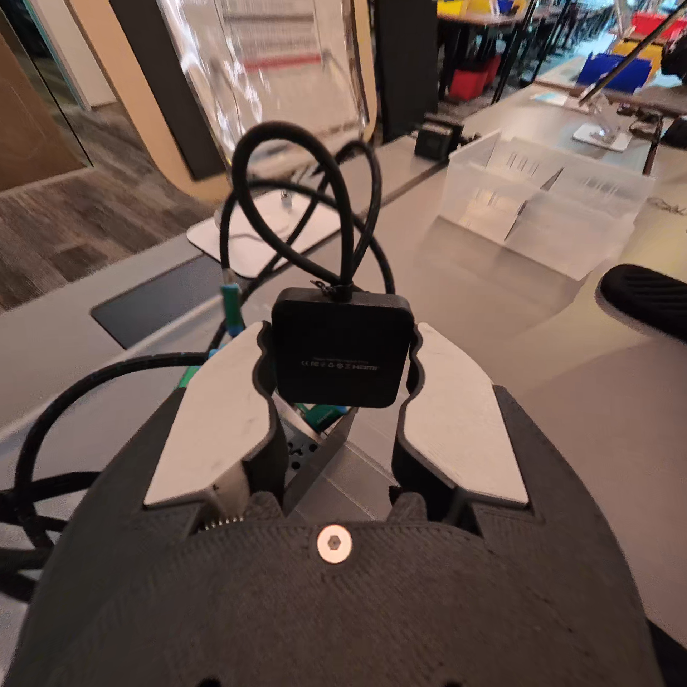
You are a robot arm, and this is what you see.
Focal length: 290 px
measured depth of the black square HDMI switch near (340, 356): 13cm
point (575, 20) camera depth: 442cm
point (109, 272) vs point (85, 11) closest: point (85, 11)
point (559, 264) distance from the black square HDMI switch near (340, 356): 51cm
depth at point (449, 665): 4cm
